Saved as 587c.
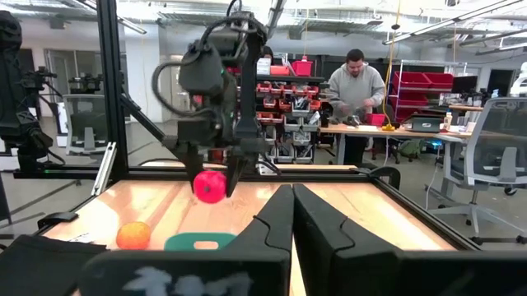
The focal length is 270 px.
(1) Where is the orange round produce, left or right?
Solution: left
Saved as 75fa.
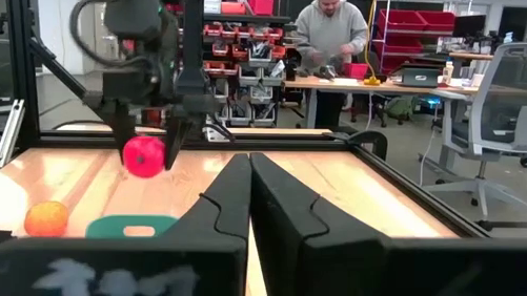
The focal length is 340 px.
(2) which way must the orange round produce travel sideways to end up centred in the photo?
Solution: right
